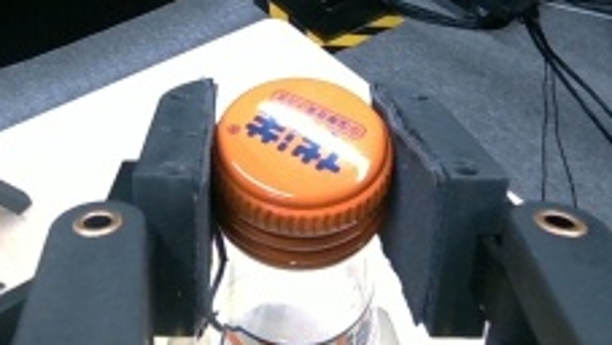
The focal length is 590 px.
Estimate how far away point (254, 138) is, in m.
0.089
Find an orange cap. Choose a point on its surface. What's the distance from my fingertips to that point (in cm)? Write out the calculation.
Where the fingertips would meet: pixel (287, 122), depth ≈ 11.2 cm
Orange cap: pixel (303, 152), depth ≈ 8.7 cm
Ahead = object depth - fingertip depth = 8.7 - 11.2 = -2.5 cm
Right of the fingertips ≈ 0.0 cm
Down from the fingertips ≈ 0.3 cm
Distance = sqrt(ahead^2 + right^2 + down^2) = sqrt((-2.5)^2 + 0.0^2 + 0.3^2) = 2.5 cm
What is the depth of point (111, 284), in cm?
5.8
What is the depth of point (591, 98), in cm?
158.4
